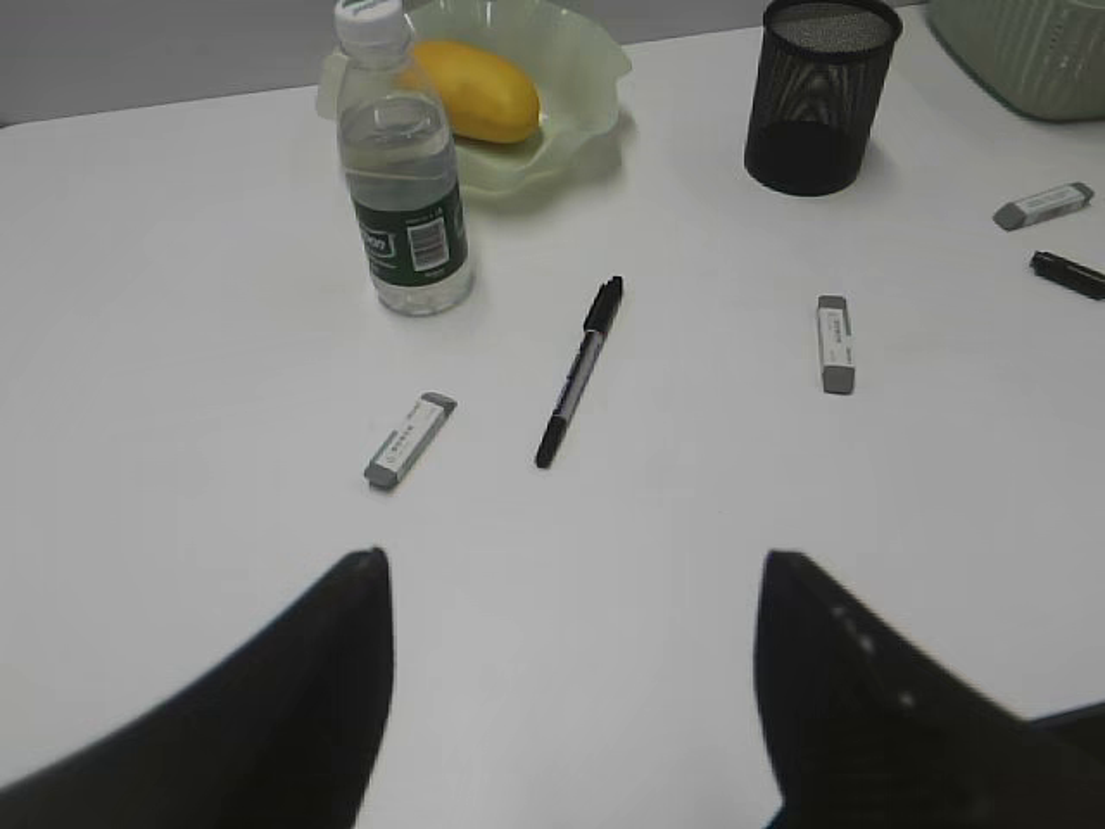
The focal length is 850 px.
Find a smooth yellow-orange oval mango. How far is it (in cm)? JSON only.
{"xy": [489, 95], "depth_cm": 57.1}
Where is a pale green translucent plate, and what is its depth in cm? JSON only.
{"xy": [570, 56], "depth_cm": 62.5}
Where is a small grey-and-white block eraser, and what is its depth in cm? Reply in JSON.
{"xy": [834, 323], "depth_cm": 46.8}
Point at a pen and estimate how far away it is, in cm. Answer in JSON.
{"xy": [605, 310], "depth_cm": 48.3}
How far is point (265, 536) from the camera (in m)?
0.40
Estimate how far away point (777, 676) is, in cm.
10.8
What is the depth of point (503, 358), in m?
0.47
